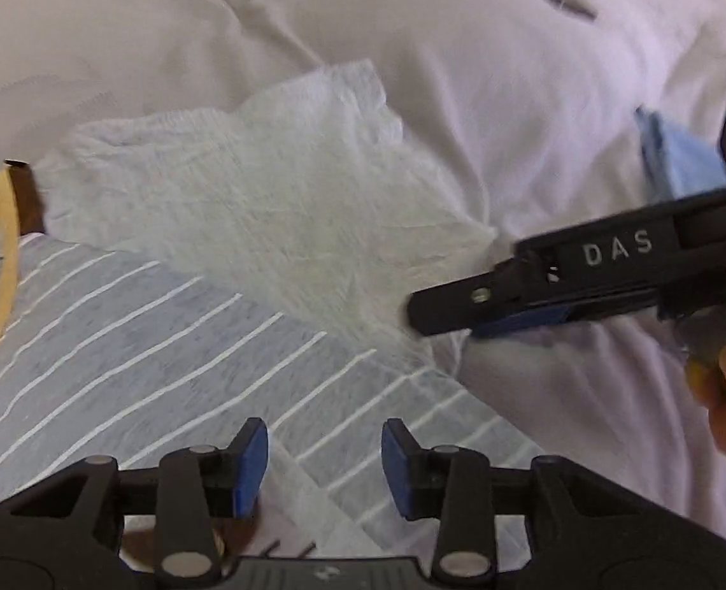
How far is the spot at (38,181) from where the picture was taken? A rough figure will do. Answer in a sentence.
Along the camera's viewing axis, the spot at (38,181) is 22 cm out.
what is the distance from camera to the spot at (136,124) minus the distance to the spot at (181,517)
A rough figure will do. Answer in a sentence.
Behind the spot at (181,517), at a greater camera distance, sits the spot at (136,124), by 17 cm.
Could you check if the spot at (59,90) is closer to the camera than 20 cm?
no
